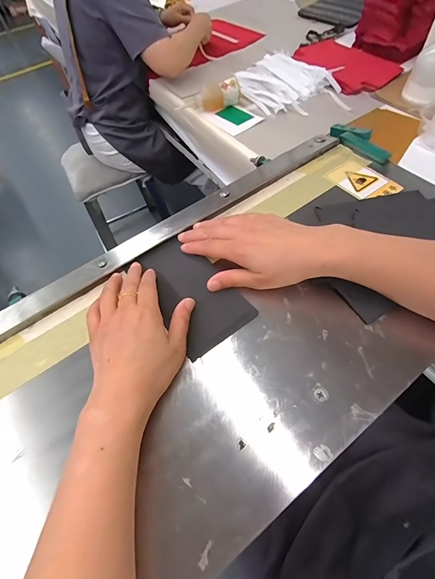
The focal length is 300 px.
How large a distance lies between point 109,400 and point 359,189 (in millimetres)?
391

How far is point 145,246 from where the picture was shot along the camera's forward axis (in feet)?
1.221

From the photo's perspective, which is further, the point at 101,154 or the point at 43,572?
the point at 101,154

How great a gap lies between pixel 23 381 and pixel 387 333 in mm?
364

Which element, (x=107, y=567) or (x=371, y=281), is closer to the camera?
(x=107, y=567)

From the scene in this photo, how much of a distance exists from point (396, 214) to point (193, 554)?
393 millimetres

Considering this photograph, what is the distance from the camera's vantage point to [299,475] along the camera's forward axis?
242 mm

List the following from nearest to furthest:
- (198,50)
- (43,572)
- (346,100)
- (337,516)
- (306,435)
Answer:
(43,572)
(306,435)
(337,516)
(346,100)
(198,50)

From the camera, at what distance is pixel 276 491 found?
0.782 feet

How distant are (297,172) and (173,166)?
0.805m

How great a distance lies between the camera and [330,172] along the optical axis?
0.427m

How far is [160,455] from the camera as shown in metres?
0.255

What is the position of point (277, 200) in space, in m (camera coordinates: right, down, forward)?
(0.081, -0.120, 0.408)

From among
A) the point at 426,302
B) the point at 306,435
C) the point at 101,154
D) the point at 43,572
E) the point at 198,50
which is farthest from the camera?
the point at 101,154

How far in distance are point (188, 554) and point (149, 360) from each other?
142mm

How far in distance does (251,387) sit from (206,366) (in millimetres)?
46

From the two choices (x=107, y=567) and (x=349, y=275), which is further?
(x=349, y=275)

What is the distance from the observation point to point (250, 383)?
282 mm

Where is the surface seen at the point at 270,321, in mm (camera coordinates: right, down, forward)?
(55, 33, 313)

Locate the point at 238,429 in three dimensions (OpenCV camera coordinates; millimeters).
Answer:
(18, 122, 263)

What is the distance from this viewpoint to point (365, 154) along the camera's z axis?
44.2cm

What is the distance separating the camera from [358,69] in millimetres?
794

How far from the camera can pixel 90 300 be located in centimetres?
33.9
